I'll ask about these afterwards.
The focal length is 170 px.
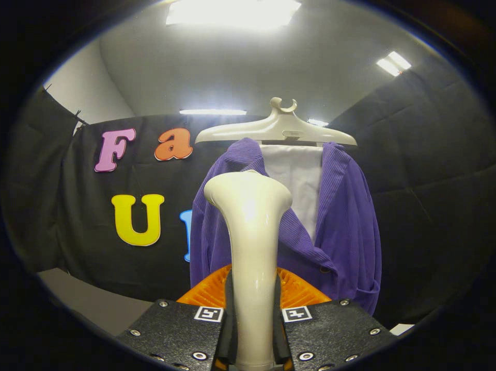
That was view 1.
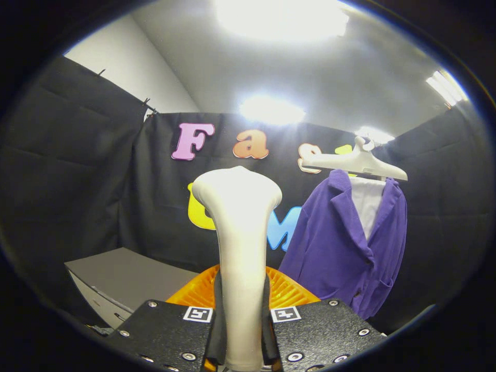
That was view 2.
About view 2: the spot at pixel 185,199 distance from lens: 96.4cm
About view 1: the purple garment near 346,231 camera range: 25.6cm
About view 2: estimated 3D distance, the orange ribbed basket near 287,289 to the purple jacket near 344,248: 35.0cm
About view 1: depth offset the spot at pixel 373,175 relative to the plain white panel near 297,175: 37.3cm
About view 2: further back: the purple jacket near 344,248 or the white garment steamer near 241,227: the purple jacket
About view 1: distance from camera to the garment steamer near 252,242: 11.4cm
